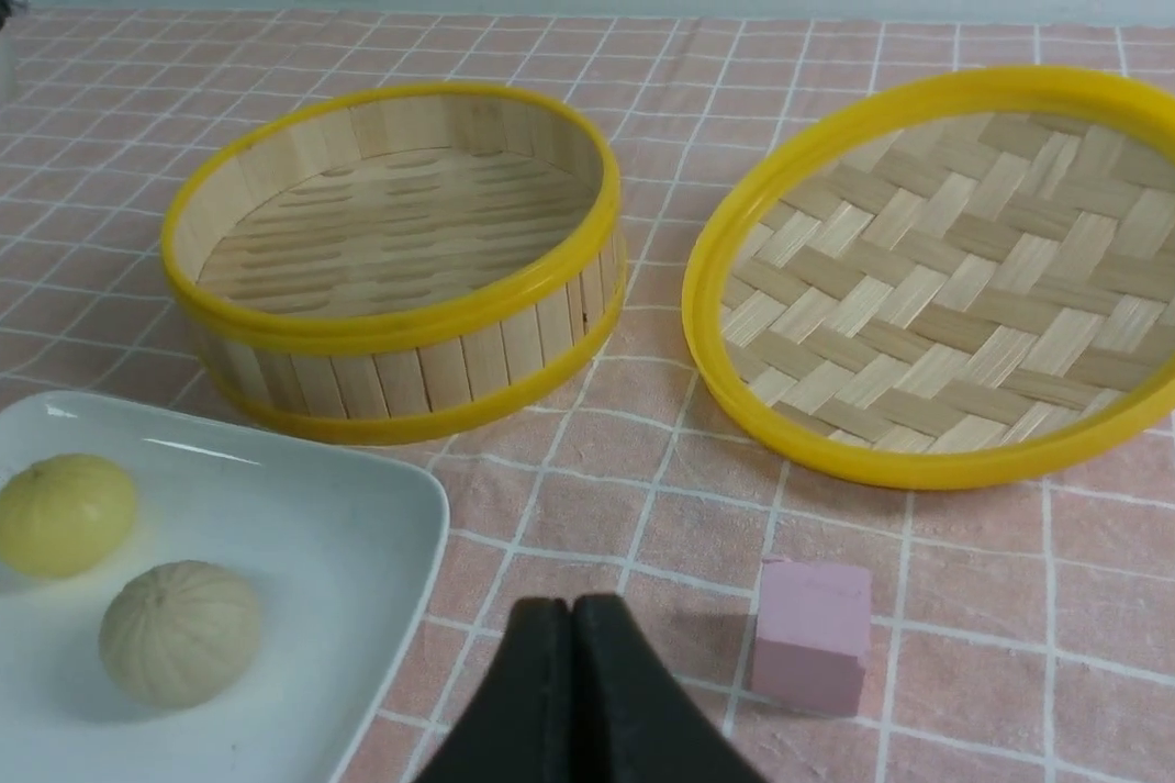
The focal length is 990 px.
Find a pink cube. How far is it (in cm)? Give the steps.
Pixel: (816, 594)
Endpoints: (806, 709), (819, 563)
Size in the image = √((819 - 806)² + (709 - 563)²) = 147 px
Real size ≈ 4.8 cm
Distance from the camera = focal length · real size / size in the image = 990 · 4.8 / 147 = 32.3 cm
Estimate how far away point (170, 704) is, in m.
0.346
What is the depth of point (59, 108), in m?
0.751
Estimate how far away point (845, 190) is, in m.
0.489
